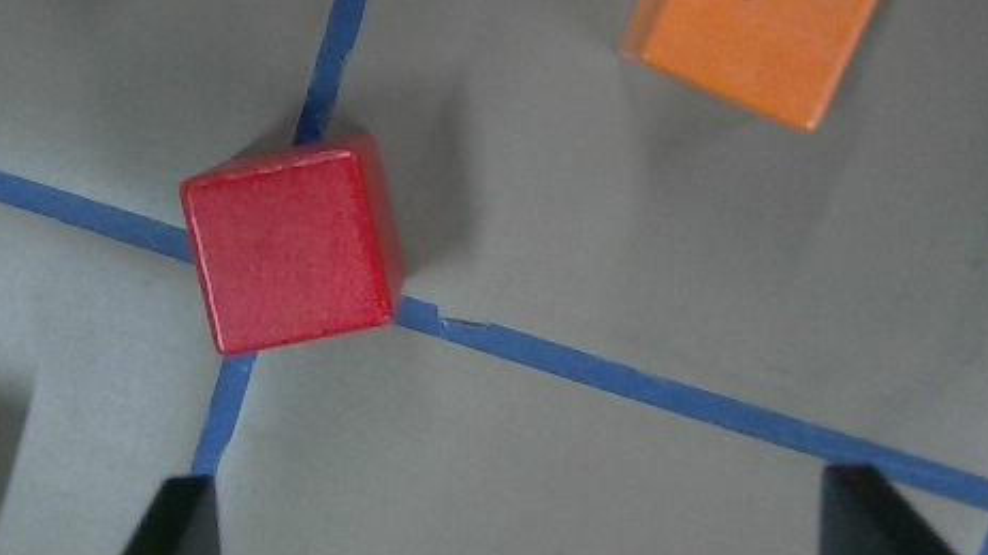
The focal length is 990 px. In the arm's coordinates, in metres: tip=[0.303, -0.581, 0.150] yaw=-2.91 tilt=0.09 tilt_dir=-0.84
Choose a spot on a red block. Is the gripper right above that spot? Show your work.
Red block: at (291, 229)
Where the gripper would land: (500, 302)
Error right in the picture ≈ -0.055 m
Error up in the picture ≈ 0.032 m
Picture right, in the arm's axes = (cos(yaw), sin(yaw)) = (cos(-2.91), sin(-2.91)) = (-0.973, -0.230)
Picture up, in the arm's axes = (-sin(yaw), cos(yaw)) = (0.230, -0.973)
Move = error right * picture right + error up * picture up = -0.055 * (-0.973, -0.230) + 0.032 * (0.230, -0.973) = (0.061, -0.018) m
Goal = tip + move = (0.303, -0.581) + (0.061, -0.018) = (0.364, -0.599) m
Distance to move = sqrt(0.061^2 + (-0.018)^2) = 0.064 m
Lined up (within 0.02 m)? 0.064 >= 0.02, so no
